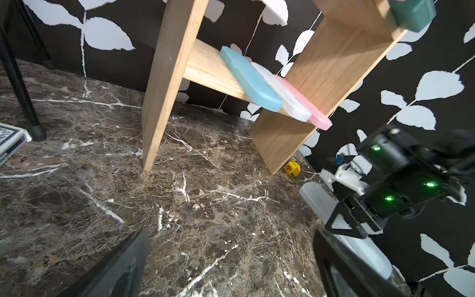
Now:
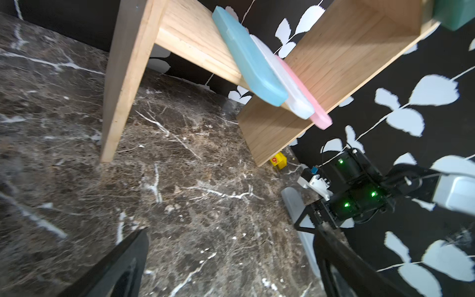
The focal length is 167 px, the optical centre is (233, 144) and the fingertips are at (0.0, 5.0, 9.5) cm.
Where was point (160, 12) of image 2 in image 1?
[186, 58]
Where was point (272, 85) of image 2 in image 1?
[269, 96]
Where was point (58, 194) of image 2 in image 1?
[117, 193]
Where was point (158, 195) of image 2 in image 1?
[186, 196]
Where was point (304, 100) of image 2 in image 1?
[301, 106]
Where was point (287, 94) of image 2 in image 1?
[282, 102]
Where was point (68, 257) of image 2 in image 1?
[126, 236]
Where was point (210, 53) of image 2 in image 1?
[220, 79]
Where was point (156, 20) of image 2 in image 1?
[183, 63]
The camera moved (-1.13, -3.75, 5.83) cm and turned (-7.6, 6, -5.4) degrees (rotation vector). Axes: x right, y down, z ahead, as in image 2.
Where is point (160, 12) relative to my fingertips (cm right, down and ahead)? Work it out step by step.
Match in image 1: (186, 58)
Lens distortion: small
Corrected for the turn = (186, 58) rotated by (7.6, -6, 5.4) degrees = (172, 18)
Parallax in x = 172 - 160 = 12 px
Pixels from centre = 172 - 233 = -61 px
Depth = (focal length * move right - pixels from centre * move ahead) / parallax = (167 * (-1.13) - (-61) * 5.83) / 12 = (-188.71 - (-355.63)) / 12 = 166.92 / 12 = 13.9 cm
Right of the camera ~ -6.0 cm
Down from the camera ~ -10.3 cm
From the fingertips = (right, down, depth) - fingertips = (-6.0, -10.3, 13.9) - (0.0, 5.0, 9.5) = (-6.0, -15.3, 4.4) cm
Between the fingers? no
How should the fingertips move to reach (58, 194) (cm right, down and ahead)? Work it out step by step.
Match in image 1: (117, 193)
Lens distortion: small
Corrected for the turn = (117, 193) rotated by (7.6, -6, 5.4) degrees = (89, 160)
Parallax in y = 160 - 194 = -34 px
Pixels from centre = 160 - 144 = 16 px
Depth = (focal length * move down - pixels from centre * move ahead) / parallax = (167 * (-3.75) - 16 * 5.83) / (-34) = (-626.25 - 93.28) / (-34) = -719.53 / (-34) = 21.2 cm
Right of the camera ~ -22.3 cm
Down from the camera ~ 6.0 cm
From the fingertips = (right, down, depth) - fingertips = (-22.3, 6.0, 21.2) - (0.0, 5.0, 9.5) = (-22.3, 1.0, 11.7) cm
Between the fingers? no
